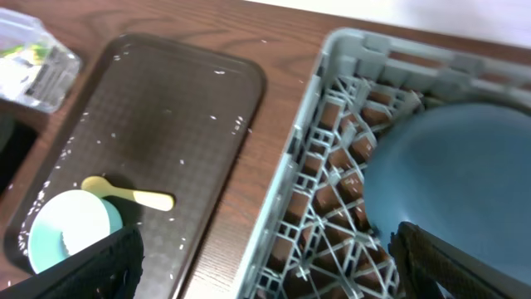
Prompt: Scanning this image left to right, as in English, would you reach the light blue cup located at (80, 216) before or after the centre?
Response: before

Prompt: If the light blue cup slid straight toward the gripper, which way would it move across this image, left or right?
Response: right

